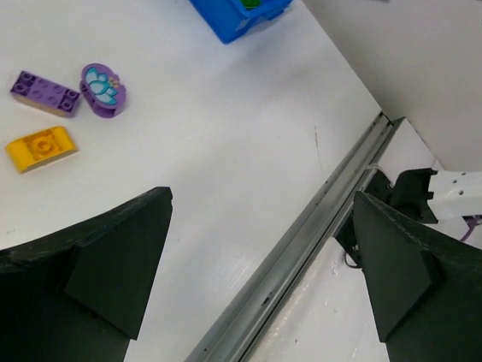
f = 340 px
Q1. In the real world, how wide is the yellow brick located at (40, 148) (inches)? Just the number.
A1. 1.4

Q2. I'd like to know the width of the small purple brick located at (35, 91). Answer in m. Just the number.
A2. 0.035

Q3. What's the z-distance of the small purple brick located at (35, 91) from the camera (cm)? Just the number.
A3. 37.7

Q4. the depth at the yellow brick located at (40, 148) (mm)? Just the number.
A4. 368

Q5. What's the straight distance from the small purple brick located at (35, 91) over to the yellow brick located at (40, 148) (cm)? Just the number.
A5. 6.6

